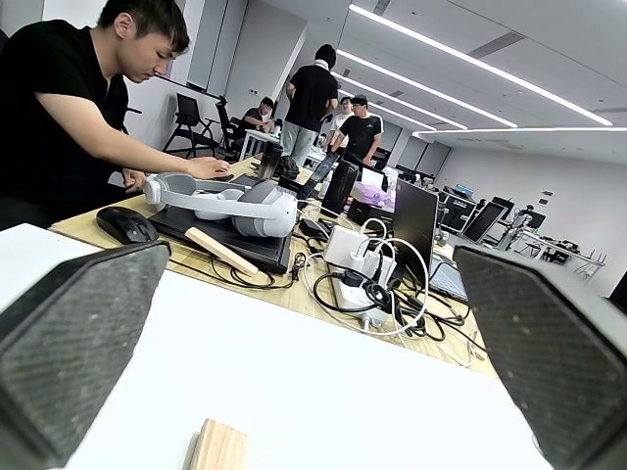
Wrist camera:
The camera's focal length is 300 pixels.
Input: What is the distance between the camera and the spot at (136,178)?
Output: 859 millimeters.
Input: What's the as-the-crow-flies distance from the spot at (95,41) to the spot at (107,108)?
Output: 163 millimeters.
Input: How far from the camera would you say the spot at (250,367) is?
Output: 318 millimeters.
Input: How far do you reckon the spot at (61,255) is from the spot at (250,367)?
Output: 283 millimeters.
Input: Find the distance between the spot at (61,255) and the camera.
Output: 375 millimeters.
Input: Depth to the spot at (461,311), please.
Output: 713 millimeters.
